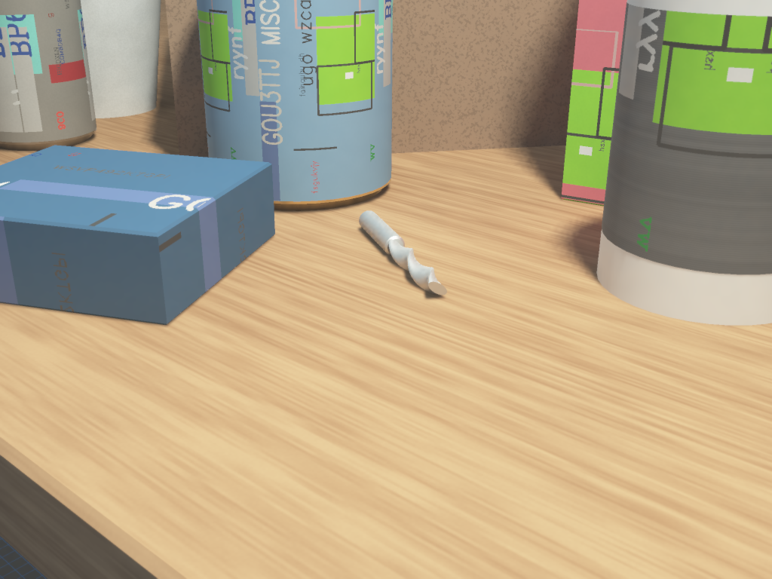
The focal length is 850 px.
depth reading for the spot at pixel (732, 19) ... 0.204 m
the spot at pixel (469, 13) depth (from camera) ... 0.388 m
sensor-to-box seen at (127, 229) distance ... 0.223 m
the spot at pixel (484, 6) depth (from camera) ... 0.388 m
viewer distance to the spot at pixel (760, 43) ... 0.204 m
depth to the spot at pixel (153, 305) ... 0.228 m
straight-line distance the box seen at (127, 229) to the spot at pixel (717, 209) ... 0.154 m
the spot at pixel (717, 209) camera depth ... 0.221 m
